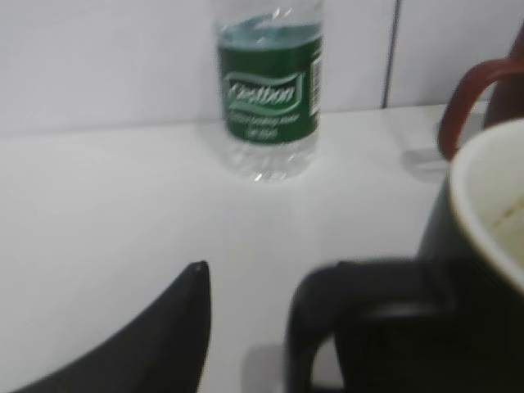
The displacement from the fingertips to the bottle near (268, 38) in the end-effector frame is 0 cm left, 7 cm up and 12 cm forward.
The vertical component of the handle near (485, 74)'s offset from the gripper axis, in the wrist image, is 5 cm up.
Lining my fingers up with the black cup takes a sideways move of 3 cm right.
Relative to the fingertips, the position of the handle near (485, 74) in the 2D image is higher.
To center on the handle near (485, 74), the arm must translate right.
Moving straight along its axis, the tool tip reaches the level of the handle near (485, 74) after 10 cm.
